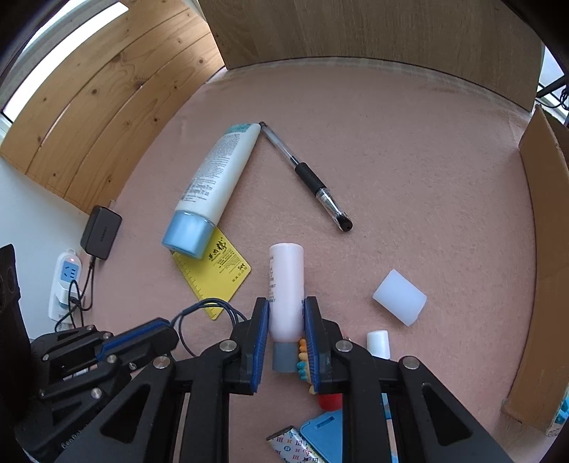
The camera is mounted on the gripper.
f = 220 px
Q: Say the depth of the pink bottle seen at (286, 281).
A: Approximately 11.4 cm
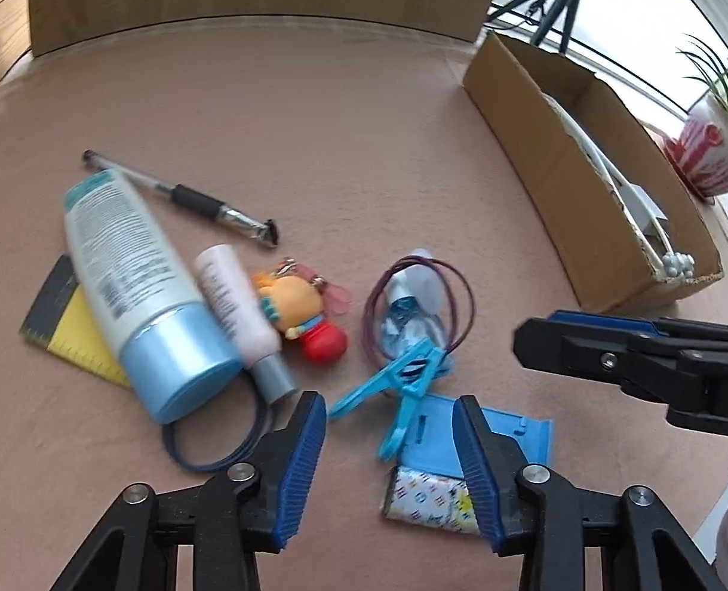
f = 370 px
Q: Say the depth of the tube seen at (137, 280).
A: Approximately 12.4 cm
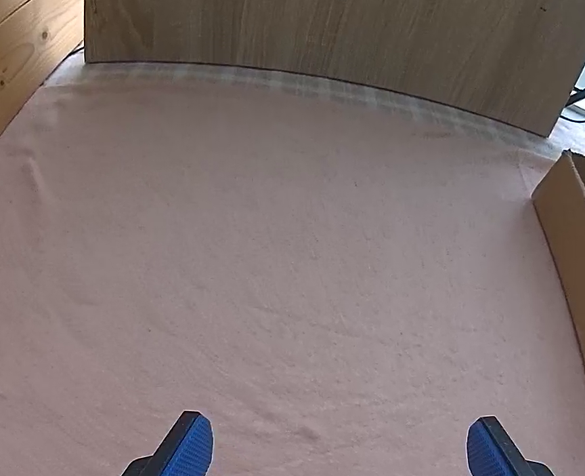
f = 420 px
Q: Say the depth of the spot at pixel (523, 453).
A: Approximately 20.3 cm
